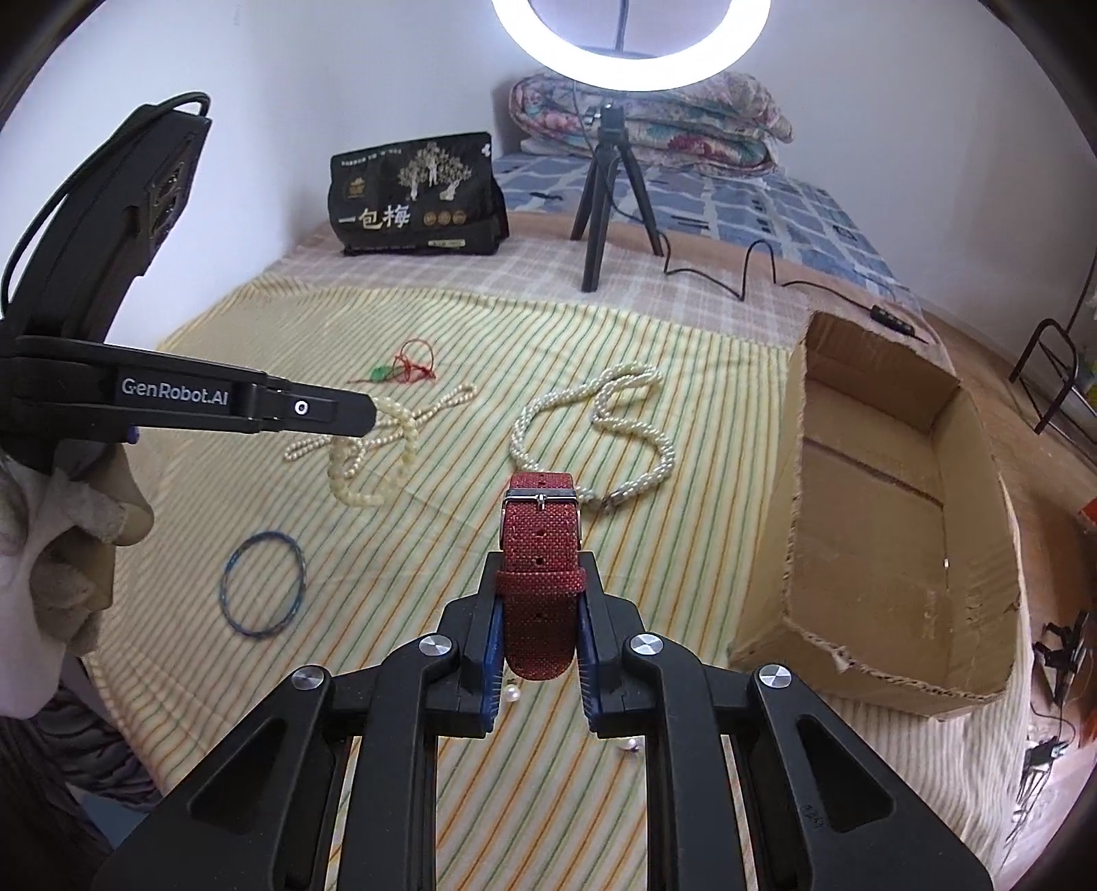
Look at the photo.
What's the red-strapped watch seen at [539, 582]'s width?
=> Around 2.1 cm across.
